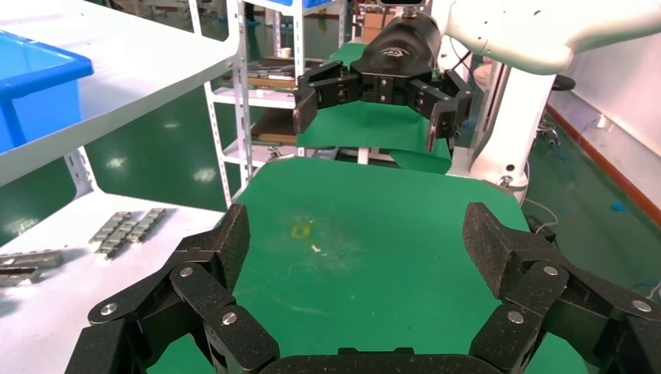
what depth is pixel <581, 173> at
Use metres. around 2.75 m
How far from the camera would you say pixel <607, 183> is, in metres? around 2.63 m
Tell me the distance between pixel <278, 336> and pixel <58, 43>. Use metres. around 0.54 m
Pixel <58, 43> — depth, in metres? around 0.50 m
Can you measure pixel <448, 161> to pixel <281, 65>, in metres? around 0.96 m
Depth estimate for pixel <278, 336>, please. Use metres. around 0.43 m
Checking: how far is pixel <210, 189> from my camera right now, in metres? around 2.18 m
